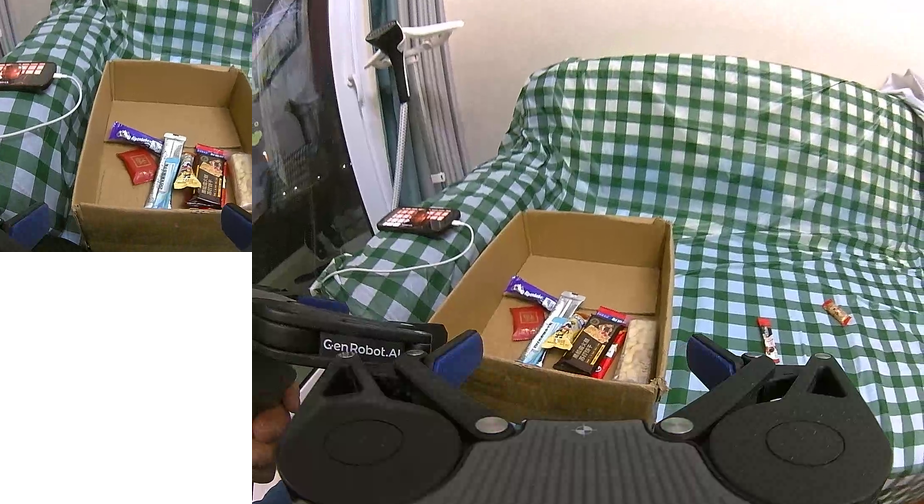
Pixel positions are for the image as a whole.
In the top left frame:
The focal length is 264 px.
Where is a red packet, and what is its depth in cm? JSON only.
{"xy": [140, 167], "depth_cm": 42.7}
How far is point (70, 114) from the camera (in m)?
0.44
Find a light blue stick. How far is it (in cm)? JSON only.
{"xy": [167, 173], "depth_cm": 40.8}
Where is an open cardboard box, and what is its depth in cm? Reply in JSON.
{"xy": [173, 230], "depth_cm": 29.4}
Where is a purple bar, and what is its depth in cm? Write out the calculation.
Pixel: (134, 138)
Edges: (110, 130), (162, 145)
Size in the image = sqrt((162 - 110)^2 + (145 - 130)^2) = 54 px
Physical size ≈ 9.4 cm
Depth = focal length * physical size / size in the image = 264 * 9.4 / 54 = 46.0 cm
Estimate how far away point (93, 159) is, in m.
0.38
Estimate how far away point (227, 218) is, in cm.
12.8
